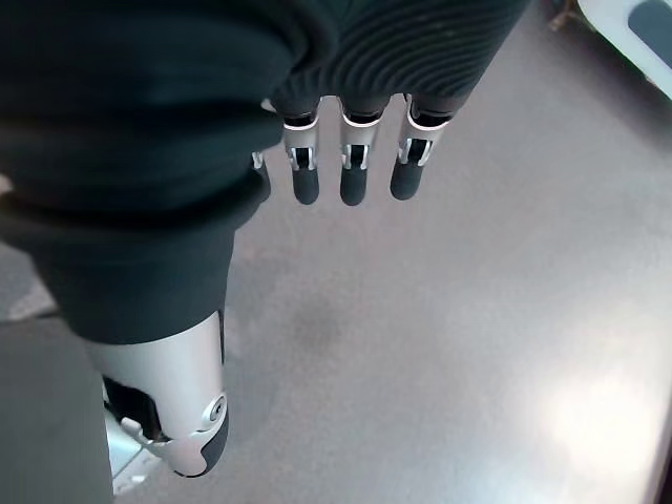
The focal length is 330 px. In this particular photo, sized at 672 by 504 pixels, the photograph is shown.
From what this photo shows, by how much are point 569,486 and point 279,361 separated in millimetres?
558

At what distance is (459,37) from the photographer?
0.08 metres

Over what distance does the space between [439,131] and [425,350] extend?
1.575 feet

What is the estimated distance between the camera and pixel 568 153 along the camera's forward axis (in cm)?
68.3

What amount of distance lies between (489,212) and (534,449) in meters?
0.42

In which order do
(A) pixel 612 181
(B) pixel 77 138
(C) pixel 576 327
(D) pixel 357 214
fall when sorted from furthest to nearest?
(A) pixel 612 181 → (C) pixel 576 327 → (D) pixel 357 214 → (B) pixel 77 138

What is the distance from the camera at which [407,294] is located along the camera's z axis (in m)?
0.56

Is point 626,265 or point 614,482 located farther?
point 626,265

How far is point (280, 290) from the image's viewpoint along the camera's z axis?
518mm

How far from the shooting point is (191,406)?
0.303 ft

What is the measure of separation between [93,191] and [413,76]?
3.17 inches

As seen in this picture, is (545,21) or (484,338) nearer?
(484,338)

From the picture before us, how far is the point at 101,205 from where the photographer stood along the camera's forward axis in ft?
0.18

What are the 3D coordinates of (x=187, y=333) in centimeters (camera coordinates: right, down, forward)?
(-3.1, 1.6, 7.8)

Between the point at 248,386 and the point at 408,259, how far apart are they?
1.089 feet

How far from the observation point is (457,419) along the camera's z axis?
55.0 centimetres

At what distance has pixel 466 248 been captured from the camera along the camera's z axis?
600 mm

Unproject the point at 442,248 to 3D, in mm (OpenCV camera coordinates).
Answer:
(218, -33, 590)

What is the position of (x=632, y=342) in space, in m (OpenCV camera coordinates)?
(0.615, 0.150, 0.649)

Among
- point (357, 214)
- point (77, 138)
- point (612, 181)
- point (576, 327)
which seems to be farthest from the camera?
point (612, 181)

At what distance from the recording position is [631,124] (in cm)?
73.5

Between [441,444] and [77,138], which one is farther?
[441,444]

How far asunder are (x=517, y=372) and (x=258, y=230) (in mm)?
511
